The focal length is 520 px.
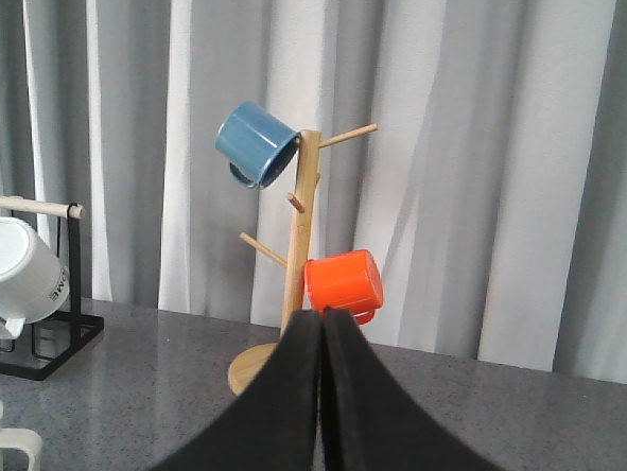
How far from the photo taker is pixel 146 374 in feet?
1.972

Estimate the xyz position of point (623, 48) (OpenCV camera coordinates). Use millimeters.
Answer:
(355, -214, 594)

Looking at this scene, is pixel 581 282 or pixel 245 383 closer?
pixel 245 383

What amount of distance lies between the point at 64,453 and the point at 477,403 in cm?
43.1

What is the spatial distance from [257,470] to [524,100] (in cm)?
63.7

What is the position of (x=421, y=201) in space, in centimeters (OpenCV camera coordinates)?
(13.5, -4.3, 64.8)

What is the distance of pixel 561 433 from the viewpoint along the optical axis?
57.0 cm

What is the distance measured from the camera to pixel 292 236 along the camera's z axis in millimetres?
569

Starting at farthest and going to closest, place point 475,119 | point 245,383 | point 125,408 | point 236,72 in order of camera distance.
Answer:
point 236,72 > point 475,119 > point 245,383 > point 125,408

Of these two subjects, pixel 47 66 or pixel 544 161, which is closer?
pixel 544 161

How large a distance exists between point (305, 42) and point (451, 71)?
0.180m

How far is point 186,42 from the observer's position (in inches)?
24.91

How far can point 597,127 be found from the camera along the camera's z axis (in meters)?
0.620

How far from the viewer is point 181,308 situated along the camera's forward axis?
0.757 m

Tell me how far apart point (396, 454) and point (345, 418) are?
0.011 meters

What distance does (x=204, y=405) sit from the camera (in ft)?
1.830

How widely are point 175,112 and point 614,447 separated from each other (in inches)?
24.84

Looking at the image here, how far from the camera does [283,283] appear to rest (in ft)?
2.380

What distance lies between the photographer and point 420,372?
66.1cm

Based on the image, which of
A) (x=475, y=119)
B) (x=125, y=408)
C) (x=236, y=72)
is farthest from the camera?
(x=236, y=72)

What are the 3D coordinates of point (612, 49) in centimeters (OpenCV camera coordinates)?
(34.3, -21.3, 59.5)

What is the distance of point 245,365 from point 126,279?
26.7cm

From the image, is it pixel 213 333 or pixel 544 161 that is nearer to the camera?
pixel 544 161
